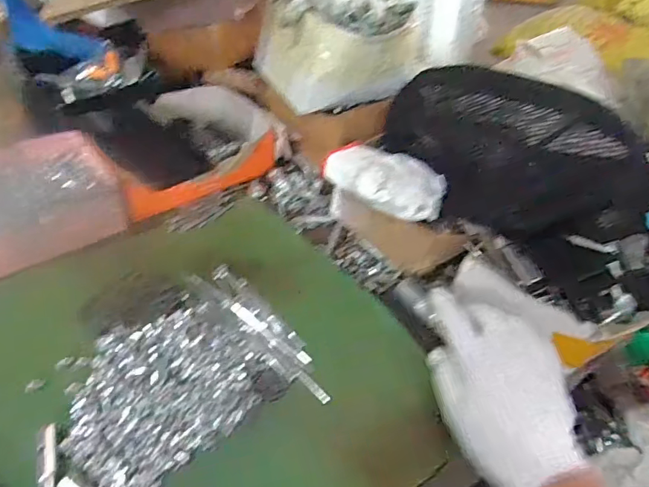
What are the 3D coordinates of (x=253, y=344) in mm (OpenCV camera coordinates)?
(-62, 84, 409)

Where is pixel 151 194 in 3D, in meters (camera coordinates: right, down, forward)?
(-0.177, -0.051, 0.475)

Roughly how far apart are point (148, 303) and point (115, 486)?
0.495ft

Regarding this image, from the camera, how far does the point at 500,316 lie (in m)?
0.410

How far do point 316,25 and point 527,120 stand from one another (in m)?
0.216

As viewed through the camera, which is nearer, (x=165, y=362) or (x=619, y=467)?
(x=165, y=362)

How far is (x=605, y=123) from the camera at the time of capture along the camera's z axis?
0.435 meters

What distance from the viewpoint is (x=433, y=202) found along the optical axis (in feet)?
1.474

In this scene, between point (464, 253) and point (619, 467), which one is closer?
point (464, 253)

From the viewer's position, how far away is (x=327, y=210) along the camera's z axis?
543 mm

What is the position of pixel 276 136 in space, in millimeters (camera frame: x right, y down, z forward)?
(-58, -127, 558)

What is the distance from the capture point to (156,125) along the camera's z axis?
0.583m

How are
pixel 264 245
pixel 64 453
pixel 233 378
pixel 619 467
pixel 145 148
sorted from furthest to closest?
1. pixel 619 467
2. pixel 145 148
3. pixel 264 245
4. pixel 233 378
5. pixel 64 453

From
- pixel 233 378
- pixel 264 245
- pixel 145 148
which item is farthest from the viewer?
pixel 145 148

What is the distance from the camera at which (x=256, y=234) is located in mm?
510

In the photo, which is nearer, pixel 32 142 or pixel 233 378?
pixel 233 378

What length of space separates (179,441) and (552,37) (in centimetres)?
151.9

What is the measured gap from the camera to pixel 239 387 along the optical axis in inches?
15.01

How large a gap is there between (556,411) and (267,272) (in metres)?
0.267

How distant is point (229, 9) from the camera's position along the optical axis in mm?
520

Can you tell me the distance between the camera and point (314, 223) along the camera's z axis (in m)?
0.533

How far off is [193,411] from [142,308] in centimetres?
10.8

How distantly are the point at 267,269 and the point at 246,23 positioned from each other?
0.947 feet
